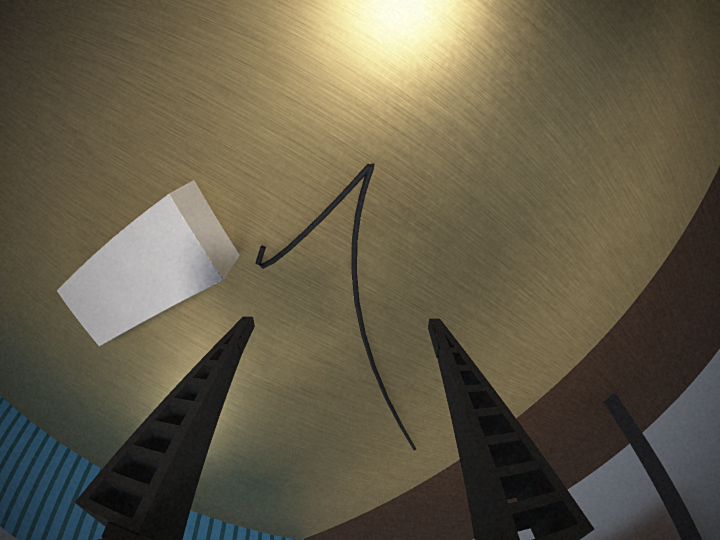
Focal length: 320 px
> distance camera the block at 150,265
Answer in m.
0.163 m
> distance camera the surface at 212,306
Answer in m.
0.218 m
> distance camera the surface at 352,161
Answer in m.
0.176 m
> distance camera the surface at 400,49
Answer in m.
0.146 m
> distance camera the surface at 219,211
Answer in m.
0.185 m
